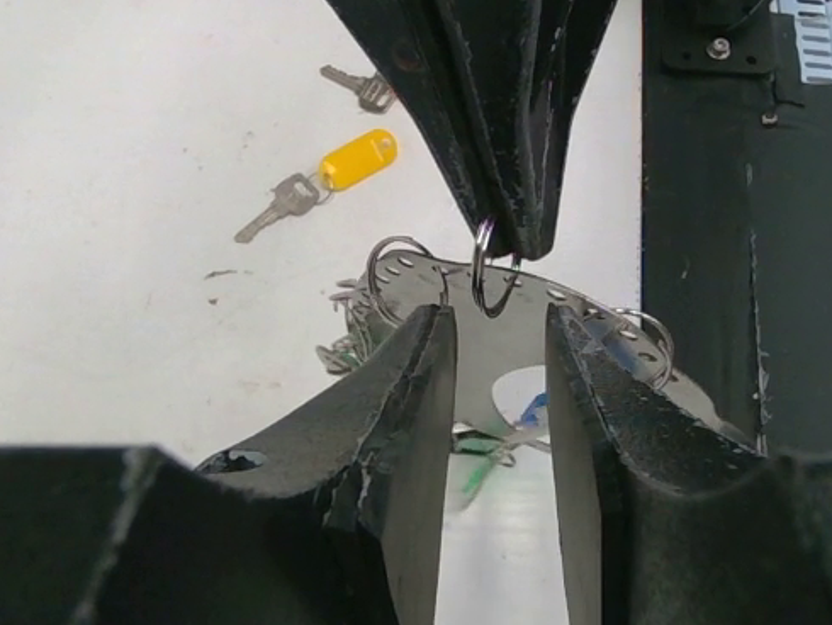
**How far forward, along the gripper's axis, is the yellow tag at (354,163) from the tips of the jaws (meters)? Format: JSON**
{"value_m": 0.206}

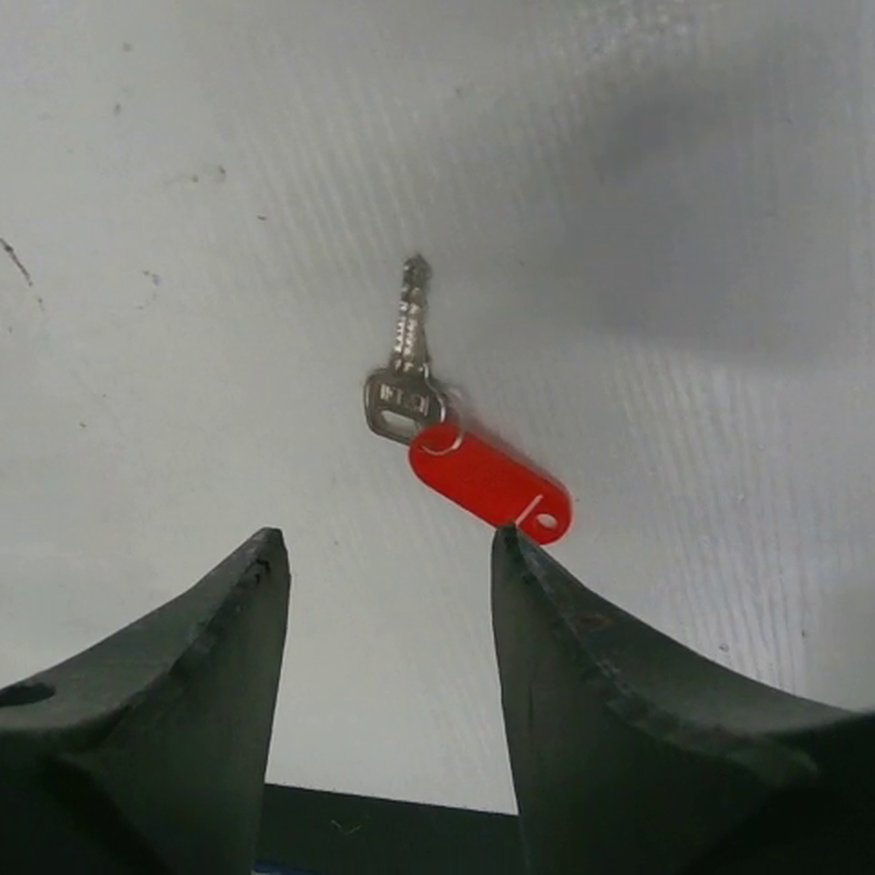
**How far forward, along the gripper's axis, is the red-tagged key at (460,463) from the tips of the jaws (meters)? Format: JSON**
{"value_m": 0.052}

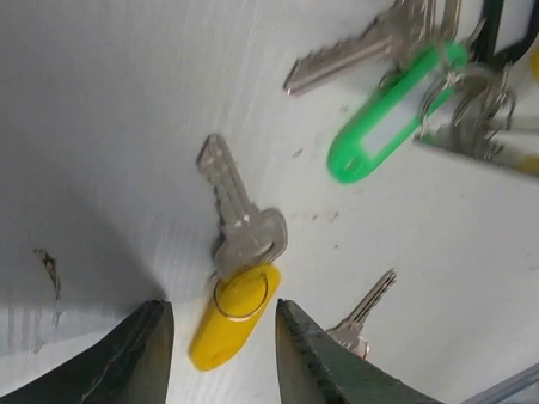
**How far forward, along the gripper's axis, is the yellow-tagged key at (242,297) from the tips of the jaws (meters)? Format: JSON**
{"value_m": 0.005}

